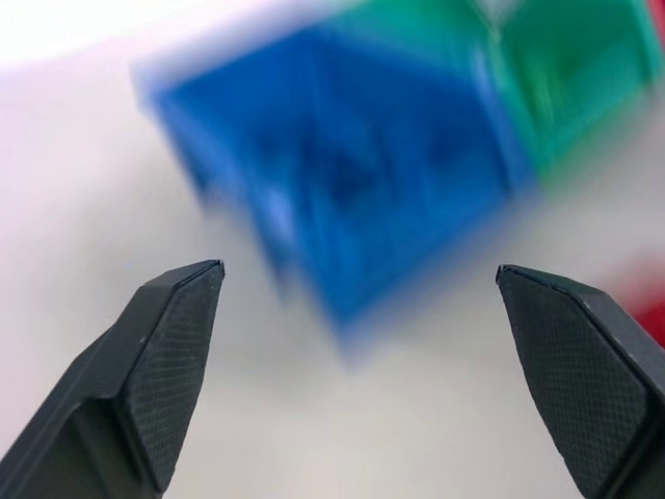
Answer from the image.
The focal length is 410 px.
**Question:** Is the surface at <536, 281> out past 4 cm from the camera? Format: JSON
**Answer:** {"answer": true}

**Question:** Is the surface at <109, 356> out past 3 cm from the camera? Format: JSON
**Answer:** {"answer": true}

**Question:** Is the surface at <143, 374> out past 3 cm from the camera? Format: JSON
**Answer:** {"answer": true}

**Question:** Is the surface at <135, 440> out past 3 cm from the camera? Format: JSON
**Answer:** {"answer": true}

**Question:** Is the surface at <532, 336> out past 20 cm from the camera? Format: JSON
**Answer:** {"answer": false}

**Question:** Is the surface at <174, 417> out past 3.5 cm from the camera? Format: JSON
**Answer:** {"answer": true}

